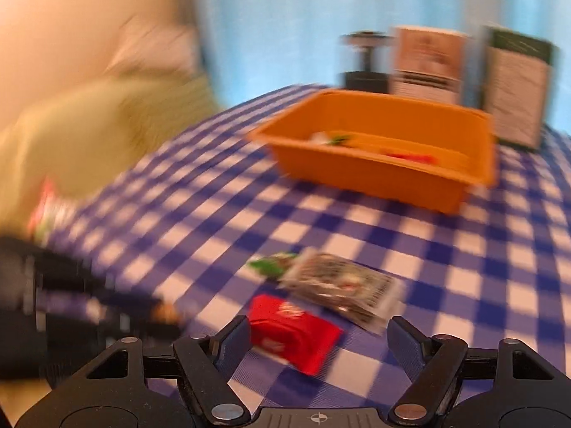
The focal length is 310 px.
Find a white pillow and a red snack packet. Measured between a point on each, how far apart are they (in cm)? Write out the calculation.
White pillow: at (148, 45), depth ≈ 106.5 cm
Red snack packet: at (288, 332), depth ≈ 18.8 cm
Gap across the image ≈ 124.4 cm
Depth gap = 106.5 − 18.8 = 87.7 cm
Total distance = √(gap across the image² + depth gap²) = √(124.4² + 87.7²) = 152.2 cm
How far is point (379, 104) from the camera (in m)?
0.436
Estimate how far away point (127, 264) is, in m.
0.278
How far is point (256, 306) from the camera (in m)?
0.208
